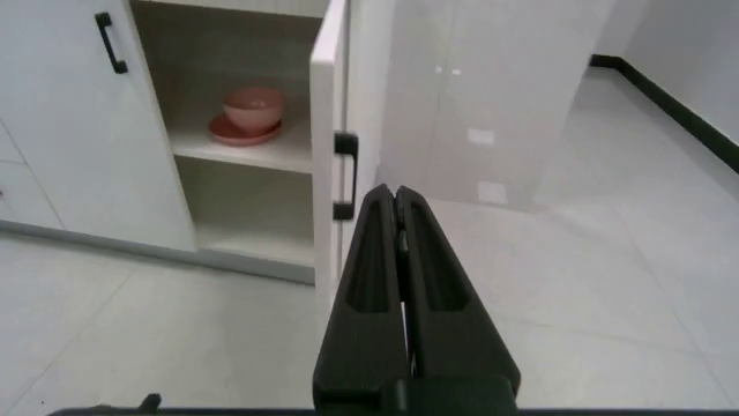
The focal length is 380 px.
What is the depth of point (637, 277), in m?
1.144
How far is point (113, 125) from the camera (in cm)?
80.5
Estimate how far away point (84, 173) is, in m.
0.907
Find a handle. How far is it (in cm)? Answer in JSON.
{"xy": [104, 21], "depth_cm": 66.0}
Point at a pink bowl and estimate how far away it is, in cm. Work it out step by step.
Position in the image: (243, 110)
Edges: (225, 112), (282, 112)
Apparent size = 282 - 225 = 57 px
Actual size ≈ 12.6 cm
Distance = focal length × actual size / apparent size = 380 × 12.6 / 57 = 84.0 cm
